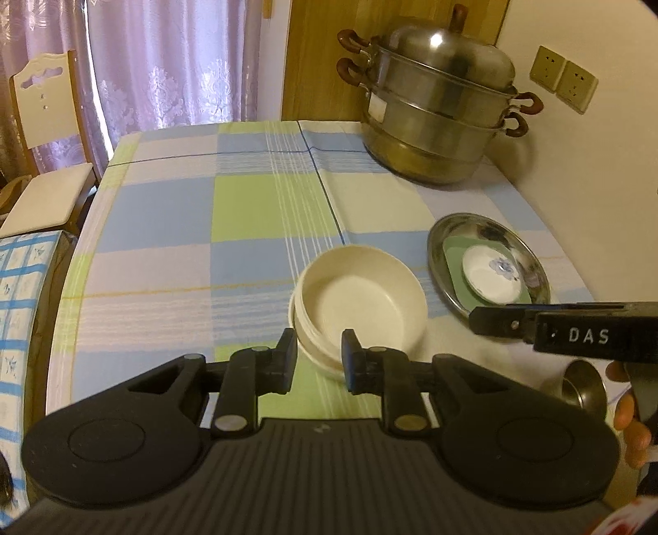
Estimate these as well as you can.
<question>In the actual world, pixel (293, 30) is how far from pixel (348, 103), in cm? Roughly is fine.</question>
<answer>22 cm</answer>
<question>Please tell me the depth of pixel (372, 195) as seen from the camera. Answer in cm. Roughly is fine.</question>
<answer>50 cm</answer>
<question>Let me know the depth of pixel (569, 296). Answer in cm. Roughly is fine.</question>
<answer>41 cm</answer>
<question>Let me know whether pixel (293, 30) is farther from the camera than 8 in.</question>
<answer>Yes</answer>
